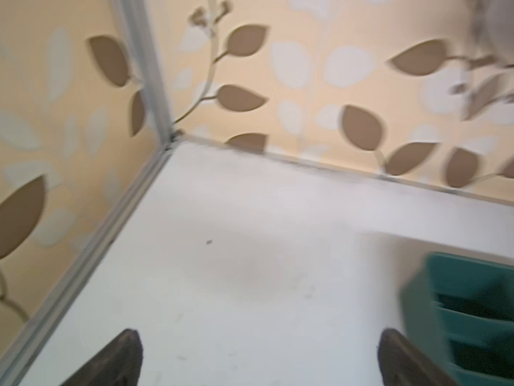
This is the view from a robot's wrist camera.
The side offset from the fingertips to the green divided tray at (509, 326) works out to 307 mm to the right.
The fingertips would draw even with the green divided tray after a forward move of 138 mm.
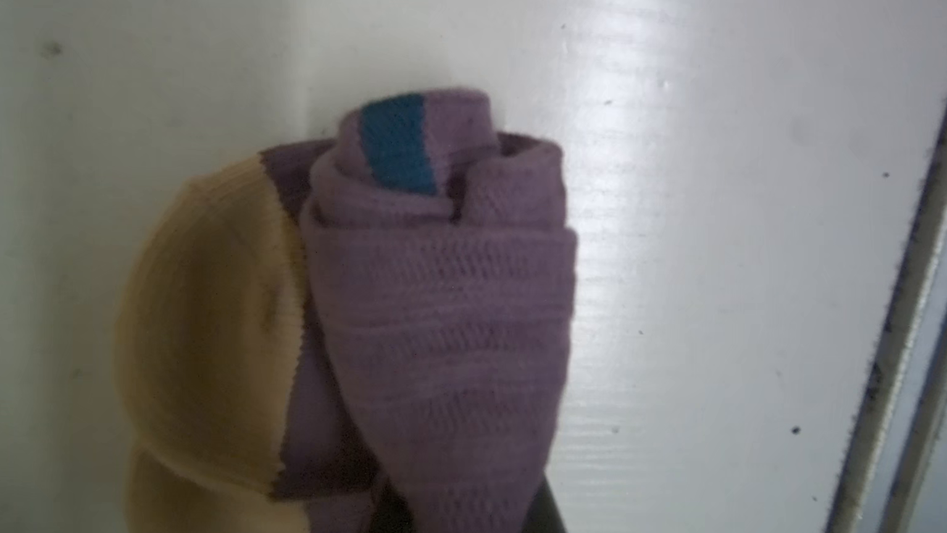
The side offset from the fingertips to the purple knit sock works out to 1 mm to the left.
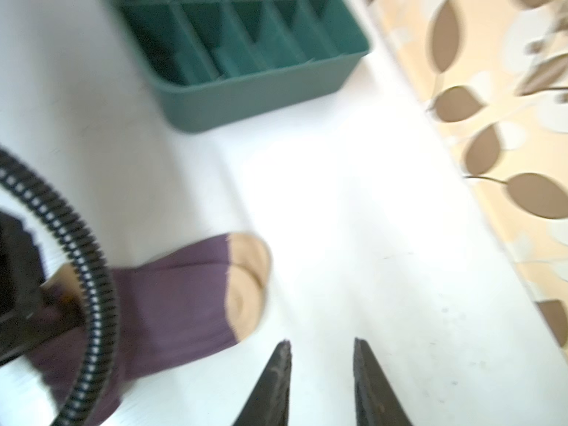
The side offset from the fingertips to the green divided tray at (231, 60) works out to 123 mm to the left.
